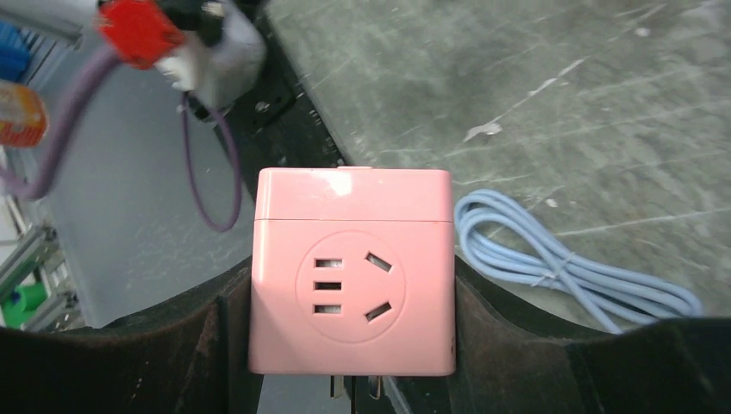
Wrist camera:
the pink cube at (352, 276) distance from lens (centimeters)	11
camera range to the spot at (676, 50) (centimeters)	27
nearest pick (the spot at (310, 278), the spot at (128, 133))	spot at (310, 278)
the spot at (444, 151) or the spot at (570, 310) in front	spot at (570, 310)
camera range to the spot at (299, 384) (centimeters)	40
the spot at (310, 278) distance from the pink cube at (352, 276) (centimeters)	1
